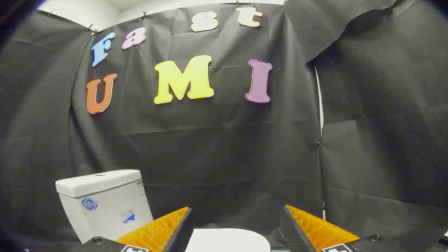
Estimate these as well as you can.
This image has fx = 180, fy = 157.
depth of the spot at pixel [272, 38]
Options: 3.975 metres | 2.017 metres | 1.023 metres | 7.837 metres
1.023 metres
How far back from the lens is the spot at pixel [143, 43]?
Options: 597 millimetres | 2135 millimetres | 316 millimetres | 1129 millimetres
1129 millimetres
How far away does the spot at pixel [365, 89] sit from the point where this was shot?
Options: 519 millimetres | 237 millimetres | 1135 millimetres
519 millimetres
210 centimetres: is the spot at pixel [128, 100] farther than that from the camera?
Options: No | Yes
No
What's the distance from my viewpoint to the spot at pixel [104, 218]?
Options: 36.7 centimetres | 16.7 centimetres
36.7 centimetres
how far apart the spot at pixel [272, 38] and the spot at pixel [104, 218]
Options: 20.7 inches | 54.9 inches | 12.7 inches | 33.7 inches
54.9 inches
